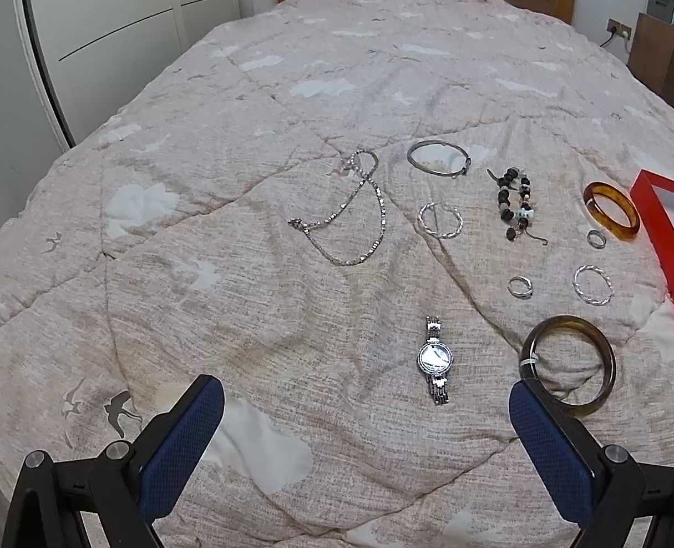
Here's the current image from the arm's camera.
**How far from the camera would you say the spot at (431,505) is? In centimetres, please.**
The depth is 15 cm.

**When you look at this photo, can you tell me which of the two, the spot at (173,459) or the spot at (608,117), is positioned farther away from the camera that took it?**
The spot at (608,117) is more distant.

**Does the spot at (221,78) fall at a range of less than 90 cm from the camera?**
Yes.

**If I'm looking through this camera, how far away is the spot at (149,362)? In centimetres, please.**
Estimated at 22 cm.

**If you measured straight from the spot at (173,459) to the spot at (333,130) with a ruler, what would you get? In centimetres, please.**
It's about 37 cm.

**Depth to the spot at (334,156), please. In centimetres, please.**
34 cm from the camera.

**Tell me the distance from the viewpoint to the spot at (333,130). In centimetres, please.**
Depth: 38 cm.

